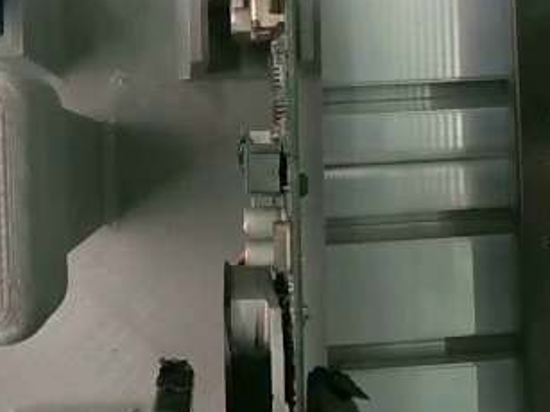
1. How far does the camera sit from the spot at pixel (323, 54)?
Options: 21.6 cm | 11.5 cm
21.6 cm
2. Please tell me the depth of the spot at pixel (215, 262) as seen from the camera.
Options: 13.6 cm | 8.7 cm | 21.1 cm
21.1 cm
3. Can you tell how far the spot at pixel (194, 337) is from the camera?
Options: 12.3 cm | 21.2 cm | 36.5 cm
21.2 cm
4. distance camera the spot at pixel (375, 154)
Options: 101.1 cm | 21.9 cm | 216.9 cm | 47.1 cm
21.9 cm
